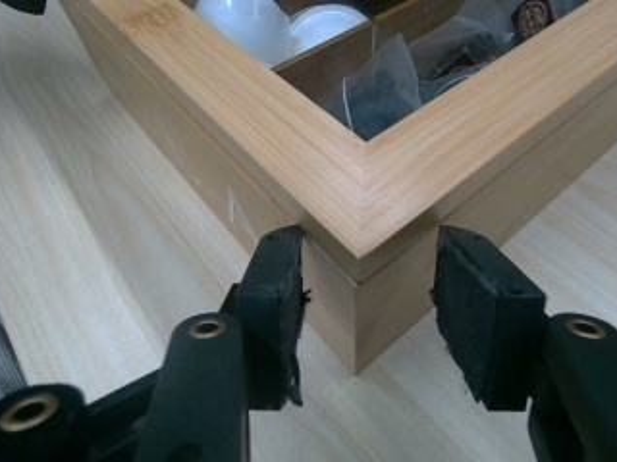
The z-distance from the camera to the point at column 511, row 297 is 7 centimetres.
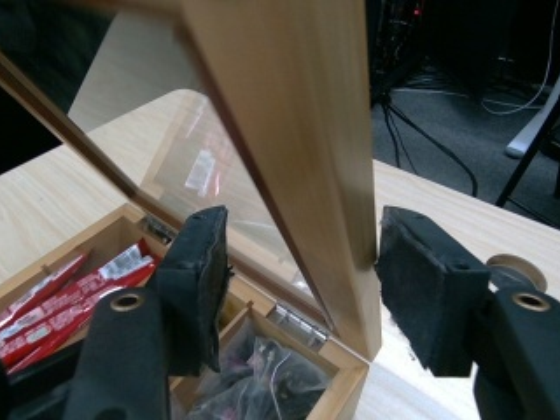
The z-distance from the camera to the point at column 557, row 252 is 37 centimetres.
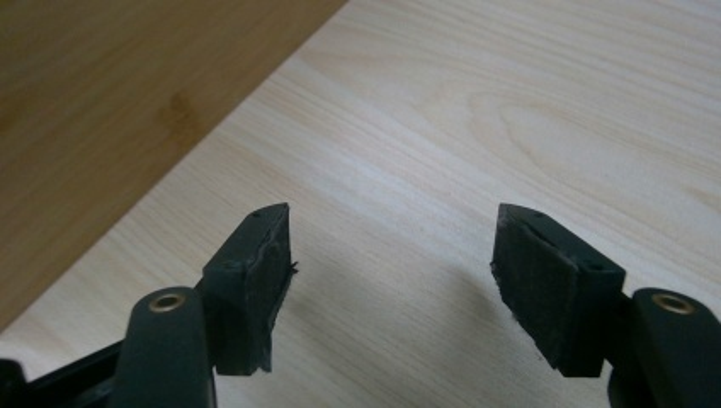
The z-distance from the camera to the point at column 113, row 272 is 12 centimetres.
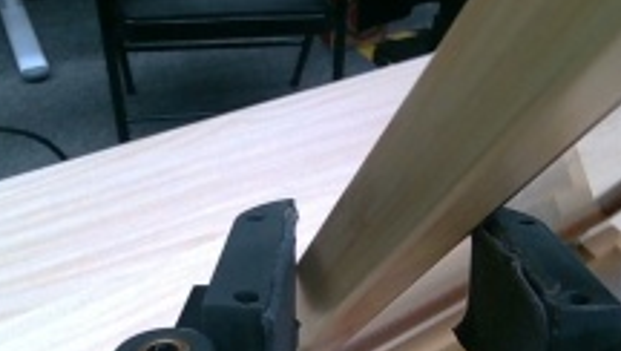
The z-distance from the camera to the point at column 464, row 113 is 7 centimetres.
